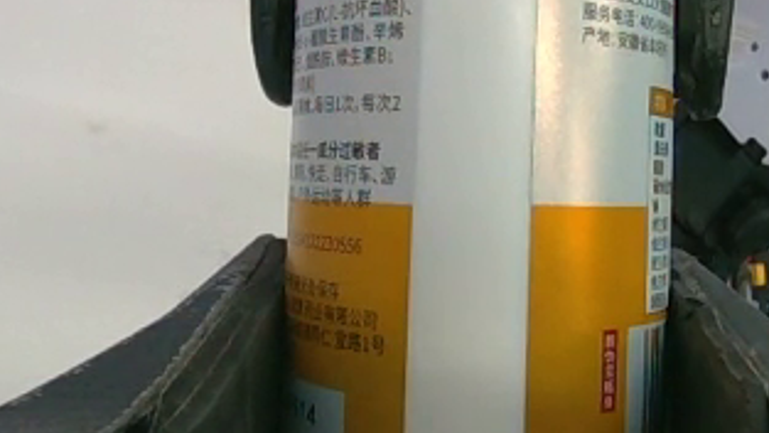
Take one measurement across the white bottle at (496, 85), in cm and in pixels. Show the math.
True size ~ 4.5 cm
Endpoints: (295, 81), (668, 90)
Size in the image = sqrt((668 - 295)**2 + (90 - 81)**2) = 373 px
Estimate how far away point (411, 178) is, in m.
0.105
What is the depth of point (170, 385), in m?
0.088
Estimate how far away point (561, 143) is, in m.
0.106
